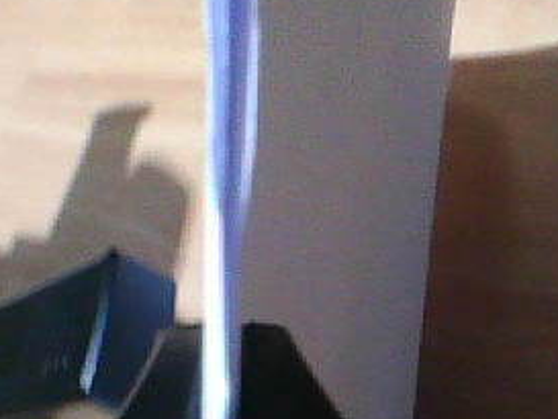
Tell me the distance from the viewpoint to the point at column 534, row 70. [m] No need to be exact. Its depth is about 0.26 meters.
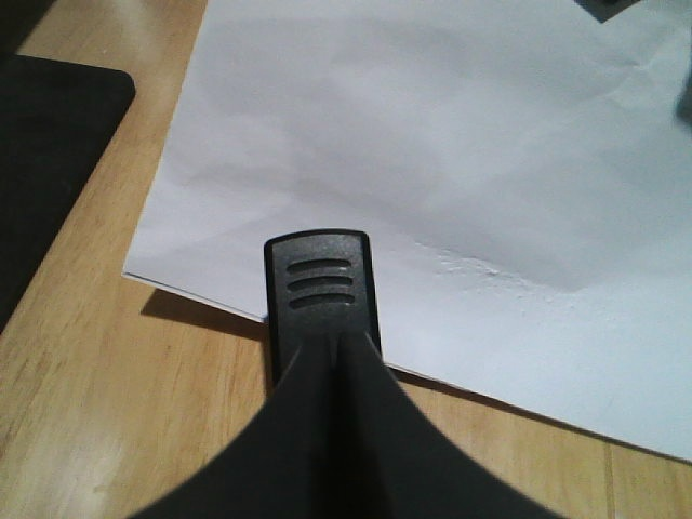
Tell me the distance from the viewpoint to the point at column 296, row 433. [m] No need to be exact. Its depth is about 0.08 meters.
